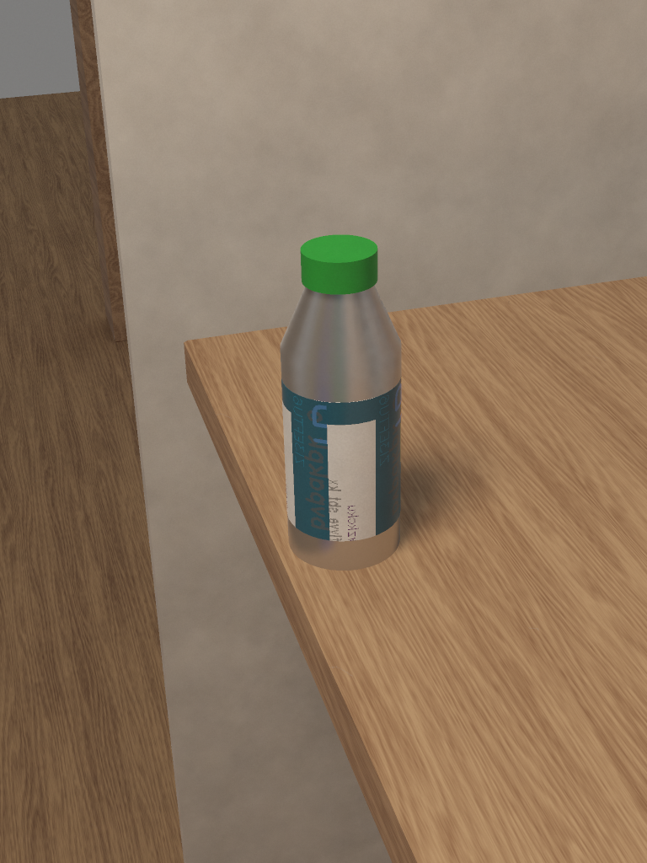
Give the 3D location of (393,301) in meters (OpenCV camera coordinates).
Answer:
(0.055, -0.102, 1.002)

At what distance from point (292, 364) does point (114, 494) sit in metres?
1.828

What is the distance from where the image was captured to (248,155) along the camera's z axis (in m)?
0.914

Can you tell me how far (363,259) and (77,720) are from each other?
141.7cm

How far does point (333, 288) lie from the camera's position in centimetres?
48.7

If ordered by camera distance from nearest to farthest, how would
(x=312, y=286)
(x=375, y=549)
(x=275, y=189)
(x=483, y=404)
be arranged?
(x=312, y=286) → (x=375, y=549) → (x=483, y=404) → (x=275, y=189)

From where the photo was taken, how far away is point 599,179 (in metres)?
1.001

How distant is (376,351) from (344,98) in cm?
46.5

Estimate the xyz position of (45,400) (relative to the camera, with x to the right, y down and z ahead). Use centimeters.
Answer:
(-56.9, -6.3, 261.0)

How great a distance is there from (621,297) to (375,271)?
33.3 cm

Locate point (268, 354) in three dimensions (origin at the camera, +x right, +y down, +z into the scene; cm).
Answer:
(-3.1, -4.4, 72.4)

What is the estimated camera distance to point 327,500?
0.523m

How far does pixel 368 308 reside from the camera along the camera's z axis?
1.624ft

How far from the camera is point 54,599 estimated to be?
2019mm

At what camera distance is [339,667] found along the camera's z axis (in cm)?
48.5

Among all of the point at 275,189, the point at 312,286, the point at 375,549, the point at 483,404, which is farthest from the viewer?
the point at 275,189

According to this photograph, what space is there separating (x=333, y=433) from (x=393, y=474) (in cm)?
3.7

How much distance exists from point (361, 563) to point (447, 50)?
0.507m

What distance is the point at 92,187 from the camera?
279.4 cm

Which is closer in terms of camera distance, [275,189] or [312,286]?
[312,286]

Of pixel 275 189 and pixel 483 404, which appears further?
pixel 275 189

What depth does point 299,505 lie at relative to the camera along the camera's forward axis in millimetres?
534
